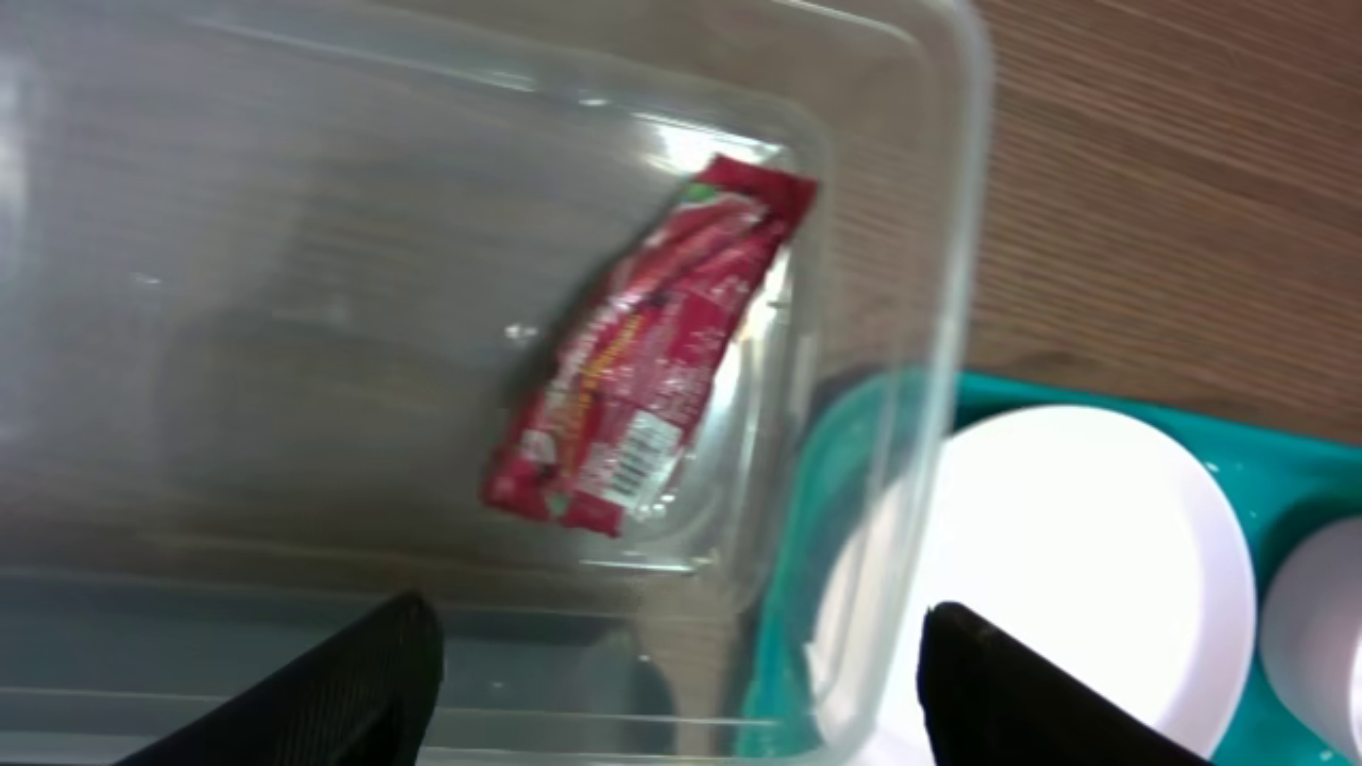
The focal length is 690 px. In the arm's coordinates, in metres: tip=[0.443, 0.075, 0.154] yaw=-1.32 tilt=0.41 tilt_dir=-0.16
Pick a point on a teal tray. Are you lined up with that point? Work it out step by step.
Teal tray: at (1288, 477)
Where the gripper would land: (610, 457)
Gap right in the picture ≈ 0.297 m
Gap up in the picture ≈ -0.019 m
Picture right, in the arm's axes = (cos(yaw), sin(yaw)) = (cos(-1.32), sin(-1.32)) = (0.248, -0.969)
Picture up, in the arm's axes = (-sin(yaw), cos(yaw)) = (0.969, 0.248)
Move = gap right × picture right + gap up × picture up = 0.297 × (0.248, -0.969) + (-0.019) × (0.969, 0.248) = (0.055, -0.293) m
Goal = tip + move = (0.443, 0.075) + (0.055, -0.293) = (0.498, -0.218) m
Distance to move = √(0.055² + (-0.293)²) = 0.298 m
Lined up (within 0.02 m)? 0.298 ≥ 0.02, so no
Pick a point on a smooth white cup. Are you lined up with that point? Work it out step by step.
Smooth white cup: at (1311, 609)
Where the gripper would land: (610, 457)
Gap right in the picture ≈ 0.282 m
Gap up in the picture ≈ -0.067 m
Picture right, in the arm's axes = (cos(yaw), sin(yaw)) = (cos(-1.32), sin(-1.32)) = (0.248, -0.969)
Picture up, in the arm's axes = (-sin(yaw), cos(yaw)) = (0.969, 0.248)
Move = gap right × picture right + gap up × picture up = 0.282 × (0.248, -0.969) + (-0.067) × (0.969, 0.248) = (0.005, -0.290) m
Goal = tip + move = (0.443, 0.075) + (0.005, -0.290) = (0.448, -0.215) m
Distance to move = √(0.005² + (-0.290)²) = 0.290 m
Lined up (within 0.02 m)? 0.290 ≥ 0.02, so no
